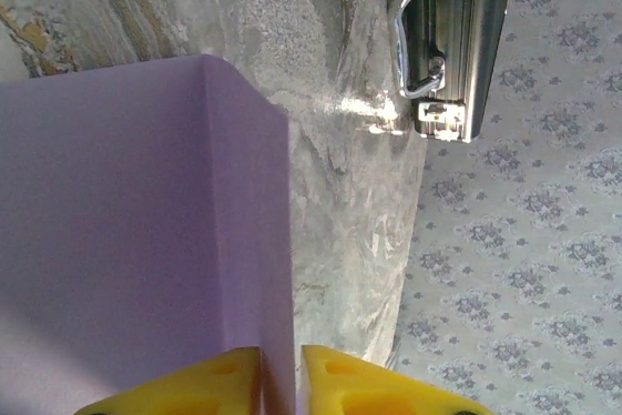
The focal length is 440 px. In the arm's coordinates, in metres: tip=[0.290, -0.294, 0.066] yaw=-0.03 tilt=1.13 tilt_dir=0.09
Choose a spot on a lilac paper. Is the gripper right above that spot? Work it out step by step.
Lilac paper: pixel (101, 211)
Where the gripper would land: (113, 314)
Gap right in the picture ~ 0.001 m
Gap up in the picture ~ 0.028 m
Picture right, in the arm's axes = (cos(yaw), sin(yaw)) = (cos(-0.03), sin(-0.03)) = (1.000, -0.030)
Picture up, in the arm's axes = (-sin(yaw), cos(yaw)) = (0.030, 1.000)
Move = gap right * picture right + gap up * picture up = 0.001 * (1.000, -0.030) + 0.028 * (0.030, 1.000) = (0.002, 0.028) m
New position = tip + move = (0.290, -0.294) + (0.002, 0.028) = (0.292, -0.266) m
Distance to move = sqrt(0.002**2 + 0.028**2) = 0.028 m
Lined up (within 0.02 m)? 0.028 >= 0.02, so no
